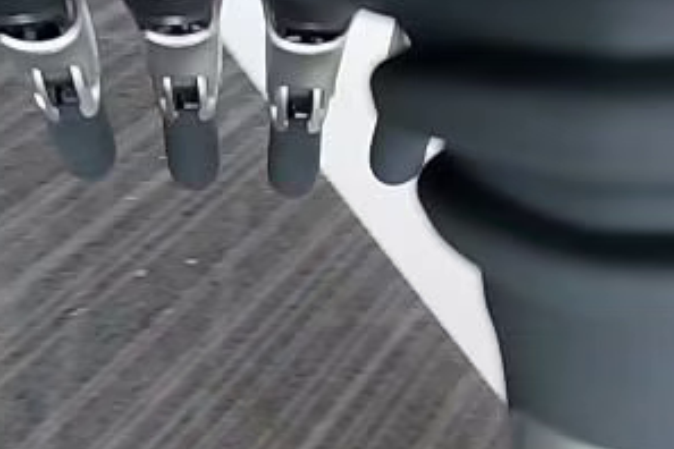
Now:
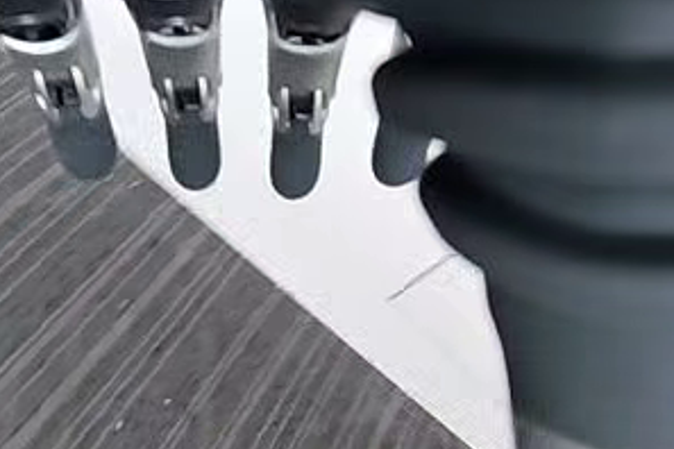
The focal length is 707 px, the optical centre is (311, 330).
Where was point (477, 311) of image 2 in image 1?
hidden
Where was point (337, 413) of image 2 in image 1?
[355, 311]
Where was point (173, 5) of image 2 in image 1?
on the gripper
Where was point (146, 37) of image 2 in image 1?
on the gripper
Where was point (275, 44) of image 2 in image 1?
on the gripper
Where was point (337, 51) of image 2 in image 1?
on the gripper
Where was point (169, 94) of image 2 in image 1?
on the gripper
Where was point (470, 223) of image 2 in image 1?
on the gripper
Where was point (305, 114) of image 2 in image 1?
on the gripper
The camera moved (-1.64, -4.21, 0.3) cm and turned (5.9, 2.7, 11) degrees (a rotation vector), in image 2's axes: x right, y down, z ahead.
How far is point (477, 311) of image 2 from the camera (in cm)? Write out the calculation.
Match in image 1: hidden, so can't triangulate
Depth by eye ≈ 76.2 cm
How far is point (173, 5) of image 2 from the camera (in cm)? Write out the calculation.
Match in image 1: it moves with the camera, so can't triangulate
Depth by eye ≈ 13.0 cm
